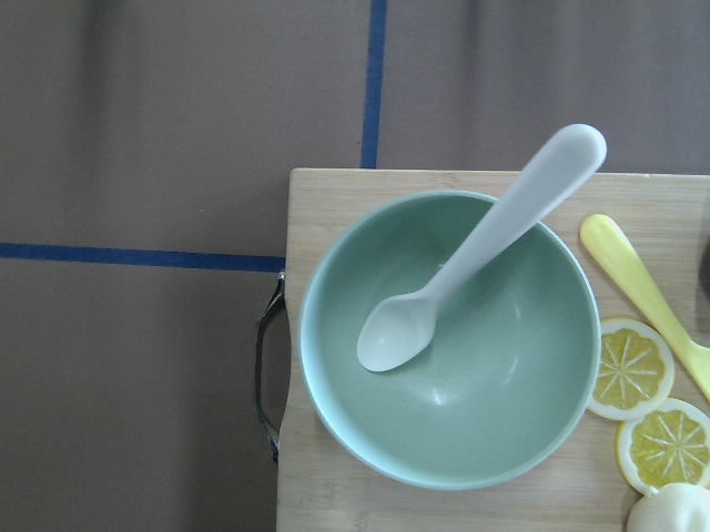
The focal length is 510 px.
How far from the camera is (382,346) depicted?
10.97 inches

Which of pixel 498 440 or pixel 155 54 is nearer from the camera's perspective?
pixel 498 440

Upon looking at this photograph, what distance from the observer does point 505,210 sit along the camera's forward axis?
0.742 feet

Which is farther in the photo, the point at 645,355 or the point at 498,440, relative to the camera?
the point at 645,355

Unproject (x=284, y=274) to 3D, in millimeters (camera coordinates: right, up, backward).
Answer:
(-44, -6, -317)

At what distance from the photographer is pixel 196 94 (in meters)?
0.333

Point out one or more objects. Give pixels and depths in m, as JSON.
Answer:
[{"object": "green bowl", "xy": [444, 338], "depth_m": 0.285}]

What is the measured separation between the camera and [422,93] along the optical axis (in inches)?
12.77

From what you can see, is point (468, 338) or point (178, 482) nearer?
point (468, 338)

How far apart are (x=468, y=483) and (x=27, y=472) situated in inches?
11.41

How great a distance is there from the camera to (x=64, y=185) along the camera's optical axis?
1.107ft

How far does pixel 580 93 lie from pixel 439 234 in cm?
14.0

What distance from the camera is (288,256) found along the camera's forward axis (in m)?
0.314

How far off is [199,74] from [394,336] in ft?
0.692

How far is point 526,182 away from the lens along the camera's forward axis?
0.218 meters

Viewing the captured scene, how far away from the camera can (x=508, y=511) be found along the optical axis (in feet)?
0.992

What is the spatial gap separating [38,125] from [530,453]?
0.356 m

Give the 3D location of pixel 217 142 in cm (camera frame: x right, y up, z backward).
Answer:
(-8.9, 7.9, -33.2)
